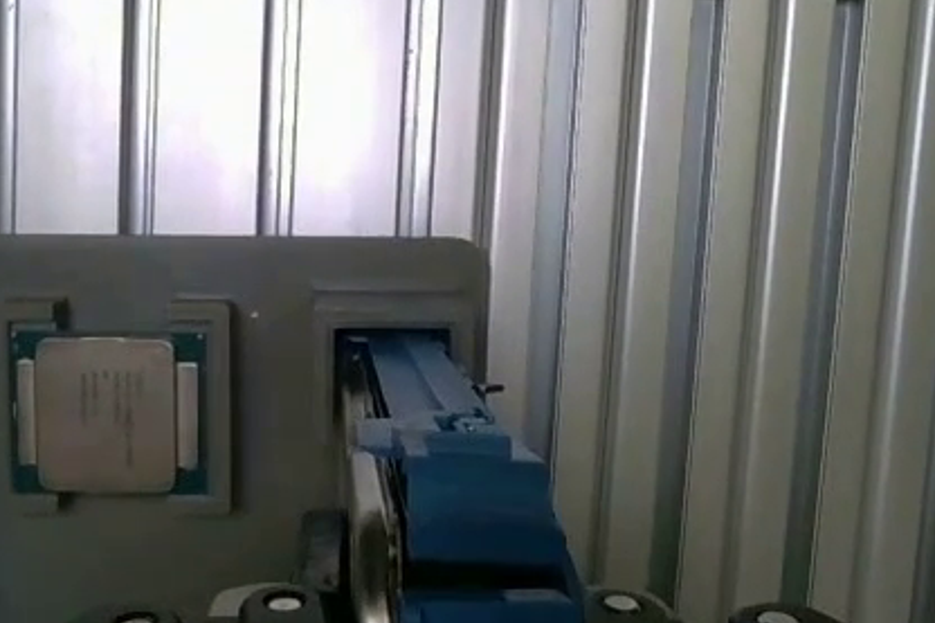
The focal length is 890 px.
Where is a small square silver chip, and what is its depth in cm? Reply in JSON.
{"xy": [104, 417], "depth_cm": 23.1}
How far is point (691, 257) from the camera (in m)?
0.251
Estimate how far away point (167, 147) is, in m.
0.244
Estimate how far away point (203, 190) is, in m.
0.245
